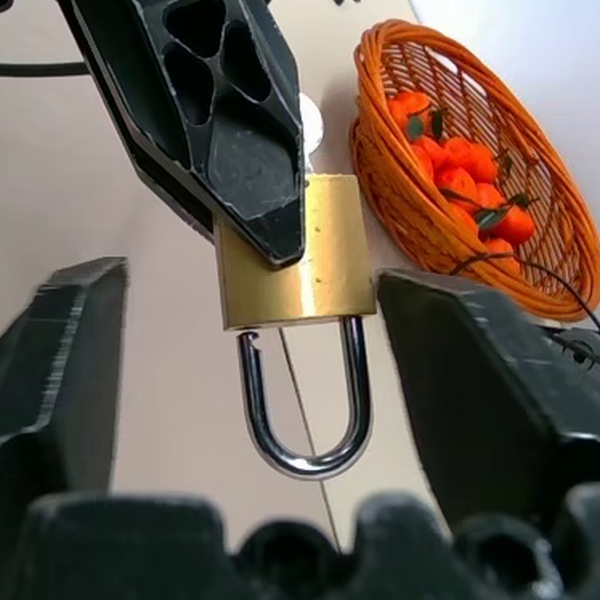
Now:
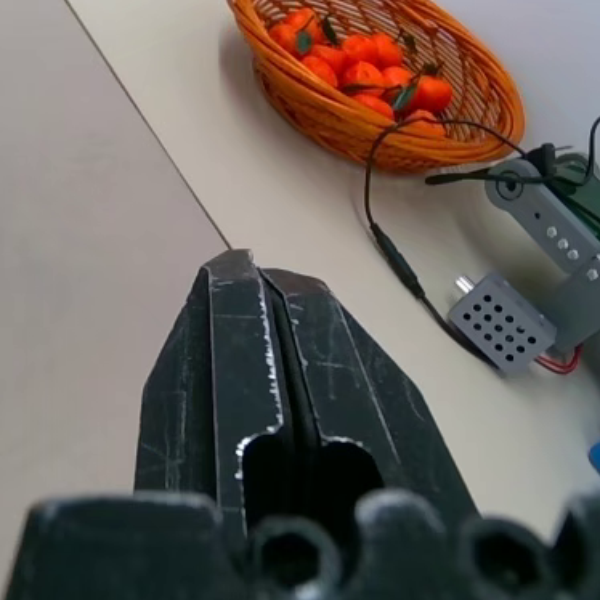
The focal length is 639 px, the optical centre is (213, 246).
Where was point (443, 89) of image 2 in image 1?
[526, 224]
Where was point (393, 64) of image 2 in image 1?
[487, 182]
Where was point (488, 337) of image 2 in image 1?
hidden
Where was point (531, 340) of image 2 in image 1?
hidden
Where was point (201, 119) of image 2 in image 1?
hidden
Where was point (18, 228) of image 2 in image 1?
[67, 225]
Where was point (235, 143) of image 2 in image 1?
hidden
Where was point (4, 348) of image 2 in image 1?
hidden
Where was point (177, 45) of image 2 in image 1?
hidden
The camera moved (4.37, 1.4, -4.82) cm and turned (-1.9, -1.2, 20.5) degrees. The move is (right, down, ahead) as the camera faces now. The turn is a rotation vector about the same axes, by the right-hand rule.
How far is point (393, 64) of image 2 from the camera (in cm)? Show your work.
In image 1: (487, 182)
Lens distortion: small
With the camera's turn undone = (487, 182) rotated by (1.9, 1.2, -20.5) degrees = (460, 64)
Disparity in x = 460 − 393 = 67 px
Pixels from centre = 460 − 213 = 247 px
Depth = (focal length × move right − pixels from centre × move ahead) ÷ disparity = (639 × 4.37 − 247 × (-4.82)) ÷ 67 = (2792.43 − (-1190.54)) ÷ 67 = 3982.97 ÷ 67 = 59.4 cm
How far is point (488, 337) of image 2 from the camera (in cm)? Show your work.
In image 1: hidden, so can't triangulate
Estimated depth ≈ 43.9 cm
